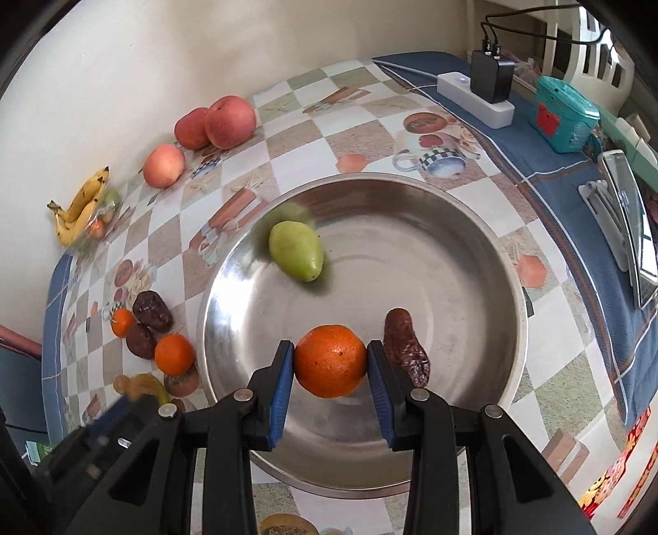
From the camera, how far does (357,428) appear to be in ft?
0.511

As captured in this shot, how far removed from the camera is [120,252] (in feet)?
0.987

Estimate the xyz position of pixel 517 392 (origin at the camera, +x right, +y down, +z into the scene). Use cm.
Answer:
(13.9, 8.0, 13.3)

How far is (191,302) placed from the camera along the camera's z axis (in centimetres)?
23.1

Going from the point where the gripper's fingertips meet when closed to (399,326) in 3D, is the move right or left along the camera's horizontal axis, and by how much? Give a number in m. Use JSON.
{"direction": "right", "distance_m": 0.044}

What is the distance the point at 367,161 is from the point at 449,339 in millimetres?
181

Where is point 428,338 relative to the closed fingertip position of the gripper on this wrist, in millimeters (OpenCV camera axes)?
(71, 3, 38)

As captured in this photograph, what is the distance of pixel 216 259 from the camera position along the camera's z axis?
0.786 ft

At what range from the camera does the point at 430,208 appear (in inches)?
7.00

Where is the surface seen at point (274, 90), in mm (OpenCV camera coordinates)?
(-93, -339, 344)

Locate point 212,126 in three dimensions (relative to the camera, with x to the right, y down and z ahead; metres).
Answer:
(-0.156, -0.211, 0.268)

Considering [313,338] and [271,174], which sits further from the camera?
[271,174]

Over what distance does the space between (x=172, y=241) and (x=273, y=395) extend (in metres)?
0.269

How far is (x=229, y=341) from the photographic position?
0.189 m

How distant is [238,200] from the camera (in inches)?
9.97

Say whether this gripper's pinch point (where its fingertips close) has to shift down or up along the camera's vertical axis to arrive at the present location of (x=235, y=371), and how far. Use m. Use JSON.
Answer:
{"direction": "down", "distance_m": 0.033}

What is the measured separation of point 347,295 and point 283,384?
0.111 m

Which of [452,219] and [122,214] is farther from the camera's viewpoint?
[122,214]

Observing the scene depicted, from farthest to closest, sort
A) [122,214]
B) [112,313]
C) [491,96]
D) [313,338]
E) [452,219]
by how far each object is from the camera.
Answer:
[122,214]
[112,313]
[491,96]
[452,219]
[313,338]

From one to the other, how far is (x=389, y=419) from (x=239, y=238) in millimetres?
177

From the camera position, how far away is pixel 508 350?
4.97 inches

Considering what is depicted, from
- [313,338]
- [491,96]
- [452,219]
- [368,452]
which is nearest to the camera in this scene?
[313,338]

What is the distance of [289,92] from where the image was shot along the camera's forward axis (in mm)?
333

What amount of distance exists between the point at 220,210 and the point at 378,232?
17.6 centimetres

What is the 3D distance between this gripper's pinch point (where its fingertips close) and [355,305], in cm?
6.7

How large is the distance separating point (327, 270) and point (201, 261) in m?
0.140

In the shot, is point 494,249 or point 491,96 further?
point 491,96
